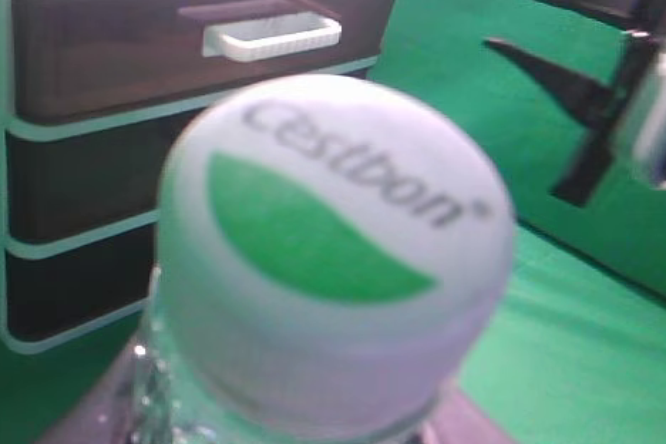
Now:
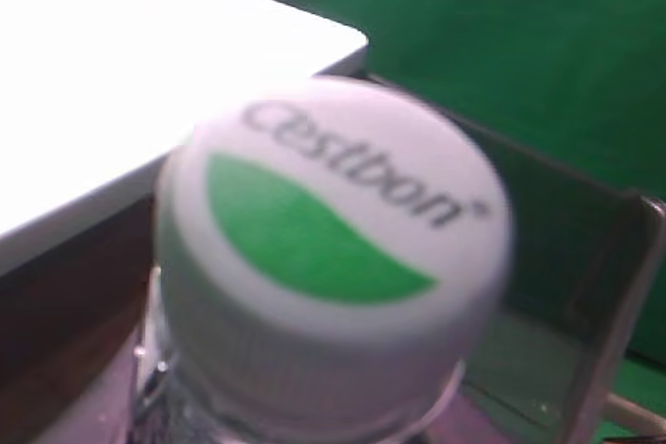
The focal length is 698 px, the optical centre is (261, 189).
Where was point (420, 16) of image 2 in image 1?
out of view
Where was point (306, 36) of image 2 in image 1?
out of view
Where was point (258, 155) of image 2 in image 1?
moved
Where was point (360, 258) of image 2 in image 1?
moved
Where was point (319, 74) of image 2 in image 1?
out of view
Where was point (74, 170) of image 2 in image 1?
out of view
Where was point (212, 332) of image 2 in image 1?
on the gripper
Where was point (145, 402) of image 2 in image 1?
on the gripper
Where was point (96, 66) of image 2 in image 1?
out of view
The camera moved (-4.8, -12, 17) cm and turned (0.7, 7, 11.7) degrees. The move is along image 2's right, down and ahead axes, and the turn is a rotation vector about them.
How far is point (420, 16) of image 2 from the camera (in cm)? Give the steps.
Same point in image 1: out of view, so can't triangulate
Depth ≈ 56.5 cm
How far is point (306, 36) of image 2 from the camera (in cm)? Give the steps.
Same point in image 1: out of view, so can't triangulate
Depth ≈ 38.9 cm
